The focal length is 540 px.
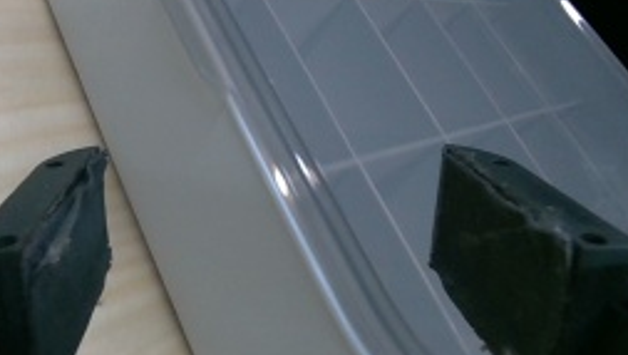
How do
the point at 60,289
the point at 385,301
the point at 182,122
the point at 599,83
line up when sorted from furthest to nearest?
the point at 599,83, the point at 182,122, the point at 385,301, the point at 60,289

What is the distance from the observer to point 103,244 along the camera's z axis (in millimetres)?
92

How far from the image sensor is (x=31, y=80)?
183 mm

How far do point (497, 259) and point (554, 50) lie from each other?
0.935 feet

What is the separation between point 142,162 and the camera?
0.174 meters

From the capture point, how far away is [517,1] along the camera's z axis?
34.3cm

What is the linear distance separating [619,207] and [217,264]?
217 mm

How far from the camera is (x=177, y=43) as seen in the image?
0.475ft

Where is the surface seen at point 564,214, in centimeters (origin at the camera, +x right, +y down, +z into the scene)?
(3.4, 0.5, 8.0)

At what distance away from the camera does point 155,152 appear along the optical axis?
168mm

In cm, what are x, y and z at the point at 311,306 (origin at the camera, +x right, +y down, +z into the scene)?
(-0.1, 3.2, 13.6)

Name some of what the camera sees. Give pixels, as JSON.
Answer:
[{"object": "box", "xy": [351, 68]}]

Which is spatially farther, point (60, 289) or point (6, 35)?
point (6, 35)

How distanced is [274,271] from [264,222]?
0.044 ft

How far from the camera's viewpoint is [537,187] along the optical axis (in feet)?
0.287

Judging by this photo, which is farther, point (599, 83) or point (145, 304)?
point (599, 83)

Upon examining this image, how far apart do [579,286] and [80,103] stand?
0.575 ft

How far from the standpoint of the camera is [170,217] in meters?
0.171
